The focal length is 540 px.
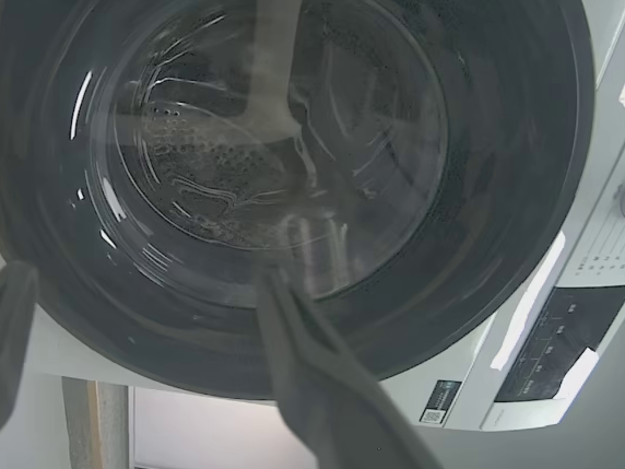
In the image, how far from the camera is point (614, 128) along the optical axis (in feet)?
1.603

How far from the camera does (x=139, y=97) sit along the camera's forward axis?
466 mm

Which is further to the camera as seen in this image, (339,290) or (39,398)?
(39,398)

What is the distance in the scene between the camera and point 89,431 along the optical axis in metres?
1.608

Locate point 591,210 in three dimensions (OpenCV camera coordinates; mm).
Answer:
(228, -21, 526)

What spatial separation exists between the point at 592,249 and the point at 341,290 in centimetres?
21.8

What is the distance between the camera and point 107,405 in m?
1.687

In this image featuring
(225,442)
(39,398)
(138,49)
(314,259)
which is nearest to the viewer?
(138,49)

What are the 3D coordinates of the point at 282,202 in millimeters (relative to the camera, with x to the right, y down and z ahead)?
(-30, -31, 537)

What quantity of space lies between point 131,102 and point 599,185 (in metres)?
0.401

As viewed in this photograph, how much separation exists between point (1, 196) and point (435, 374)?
0.465 m

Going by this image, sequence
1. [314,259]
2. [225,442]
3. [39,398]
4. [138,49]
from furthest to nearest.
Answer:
1. [225,442]
2. [39,398]
3. [314,259]
4. [138,49]

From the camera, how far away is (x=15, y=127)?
389 mm

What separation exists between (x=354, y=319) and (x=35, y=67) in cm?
36.4

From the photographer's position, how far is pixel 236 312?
54.7 cm

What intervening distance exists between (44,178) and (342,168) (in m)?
0.269

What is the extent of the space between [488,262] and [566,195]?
0.255 feet

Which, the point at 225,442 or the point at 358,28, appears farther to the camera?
the point at 225,442

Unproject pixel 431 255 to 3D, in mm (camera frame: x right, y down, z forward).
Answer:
(100, 18, 522)

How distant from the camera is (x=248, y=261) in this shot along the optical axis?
21.48 inches

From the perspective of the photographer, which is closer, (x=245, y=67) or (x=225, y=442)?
(x=245, y=67)

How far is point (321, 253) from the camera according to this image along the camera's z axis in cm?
54.2

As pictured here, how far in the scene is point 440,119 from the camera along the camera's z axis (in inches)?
18.46
